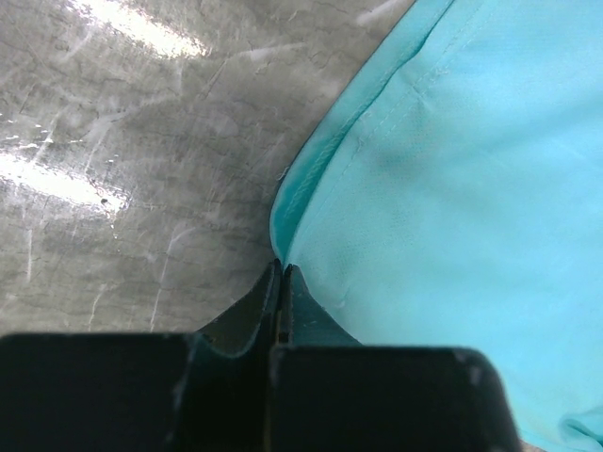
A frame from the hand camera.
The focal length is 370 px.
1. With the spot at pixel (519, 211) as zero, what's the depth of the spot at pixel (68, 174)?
Roughly -2.3 inches.
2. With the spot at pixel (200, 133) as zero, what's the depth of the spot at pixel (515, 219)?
Roughly 2.0 inches.
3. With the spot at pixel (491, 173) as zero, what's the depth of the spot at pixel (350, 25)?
Roughly -1.4 inches.
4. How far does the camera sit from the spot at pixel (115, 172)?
Roughly 5.2 inches.
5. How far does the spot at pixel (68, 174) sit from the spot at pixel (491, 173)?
Roughly 7.0 inches.
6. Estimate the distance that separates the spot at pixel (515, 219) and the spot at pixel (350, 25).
Roughly 5.0 inches.
